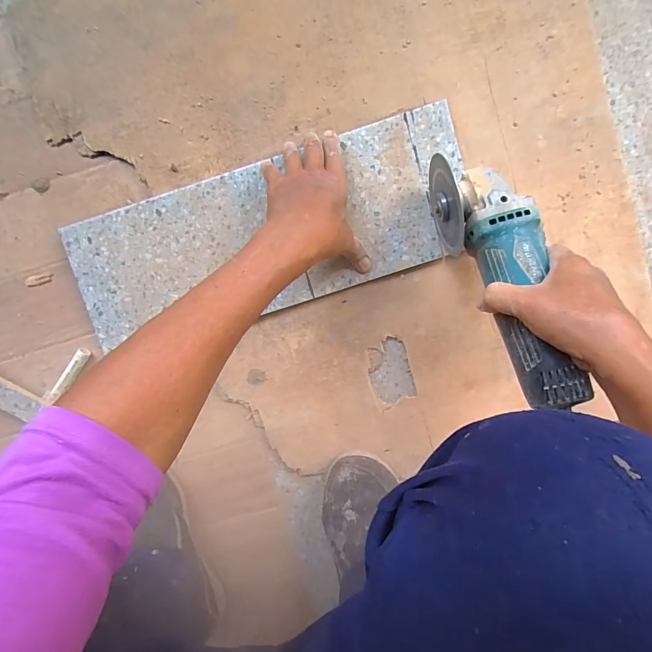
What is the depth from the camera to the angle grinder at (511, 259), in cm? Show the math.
Opposite edges: (472, 168), (545, 408)
Actual size across the line of sight ≈ 26.1 cm
Size in the image = sqrt((545 - 472)^2 + (408 - 168)^2) = 251 px
Focal length ≈ 380 px
Distance from the camera = focal length * actual size / size in the image = 380 * 26.1 / 251 = 39.5 cm
